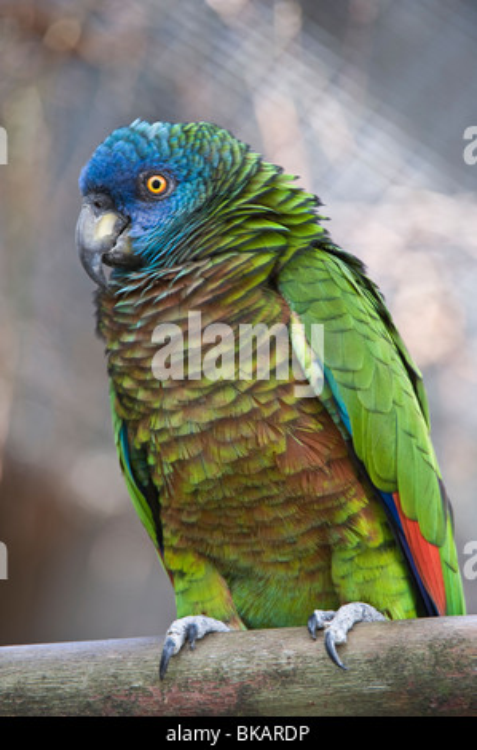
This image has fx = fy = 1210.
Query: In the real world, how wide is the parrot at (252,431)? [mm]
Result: 142
